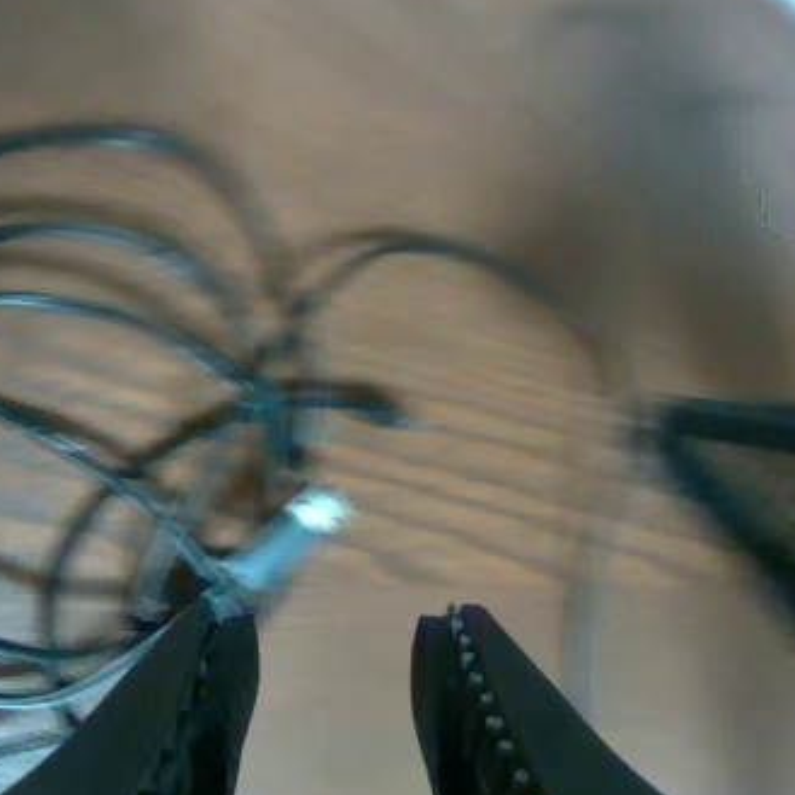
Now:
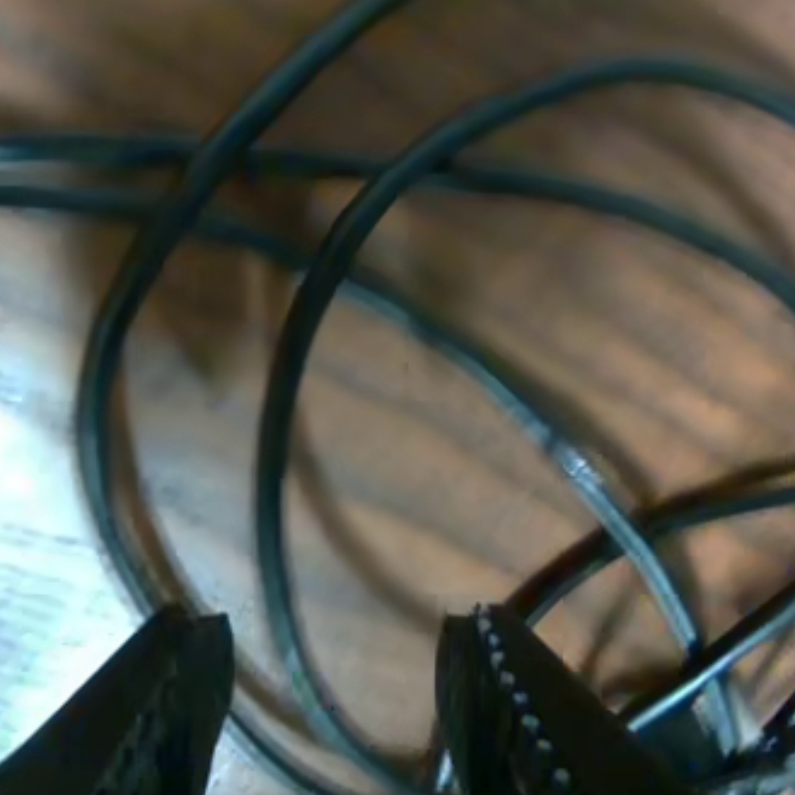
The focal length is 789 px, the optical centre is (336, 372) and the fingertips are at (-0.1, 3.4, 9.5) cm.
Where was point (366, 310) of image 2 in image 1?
out of view
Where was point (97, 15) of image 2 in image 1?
out of view
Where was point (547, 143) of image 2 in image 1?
out of view
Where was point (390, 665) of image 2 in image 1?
out of view
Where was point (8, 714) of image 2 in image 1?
out of view
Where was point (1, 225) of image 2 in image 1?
out of view
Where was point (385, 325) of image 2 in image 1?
out of view
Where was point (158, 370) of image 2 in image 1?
out of view
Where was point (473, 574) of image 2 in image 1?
[36, 531]
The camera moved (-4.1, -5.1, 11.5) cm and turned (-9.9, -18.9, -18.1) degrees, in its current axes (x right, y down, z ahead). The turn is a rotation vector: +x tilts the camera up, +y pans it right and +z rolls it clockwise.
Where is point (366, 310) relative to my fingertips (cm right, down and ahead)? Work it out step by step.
Same point in image 1: out of view, so can't triangulate
Depth by eye ~ 12.7 cm
Right of the camera = (x - centre x) * depth / focal length = (366 - 336) * 12.7 / 789 = 0.5 cm
Down from the camera = (y - centre y) * depth / focal length = (310 - 372) * 12.7 / 789 = -1.0 cm
From the fingertips = (right, down, depth) - fingertips = (0.5, -1.0, 12.7) - (-0.1, 3.4, 9.5) = (0.6, -4.4, 3.2) cm
Between the fingers? no
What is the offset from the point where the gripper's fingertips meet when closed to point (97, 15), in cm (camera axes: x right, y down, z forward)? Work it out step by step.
Same point in image 1: out of view, so can't triangulate
Depth by eye ~ 10.7 cm
Right of the camera = (x - centre x) * depth / focal length = (97 - 336) * 10.7 / 789 = -3.2 cm
Down from the camera = (y - centre y) * depth / focal length = (15 - 372) * 10.7 / 789 = -4.8 cm
From the fingertips = (right, down, depth) - fingertips = (-3.2, -4.8, 10.7) - (-0.1, 3.4, 9.5) = (-3.1, -8.2, 1.2) cm
Between the fingers? no
